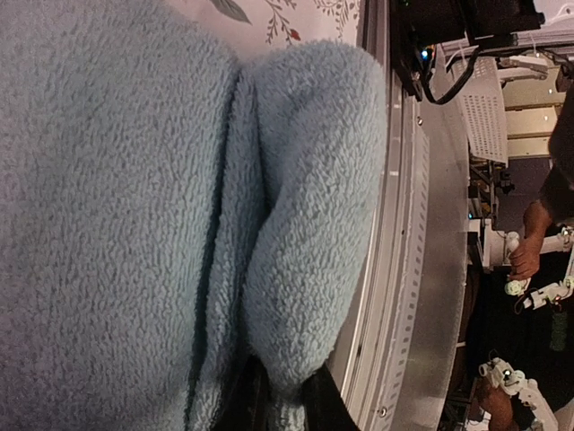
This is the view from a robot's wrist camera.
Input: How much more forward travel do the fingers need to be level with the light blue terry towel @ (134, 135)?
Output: Only counting the approach direction, the light blue terry towel @ (134, 135) is forward of the fingertip plane by 0.5 cm.
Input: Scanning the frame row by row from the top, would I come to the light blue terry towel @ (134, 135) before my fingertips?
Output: Yep.
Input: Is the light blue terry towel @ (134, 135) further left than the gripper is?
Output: yep
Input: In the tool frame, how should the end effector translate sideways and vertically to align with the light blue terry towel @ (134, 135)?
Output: Aligning the claw with the light blue terry towel @ (134, 135) in the gripper's own frame takes 3.6 cm left and 7.5 cm up.
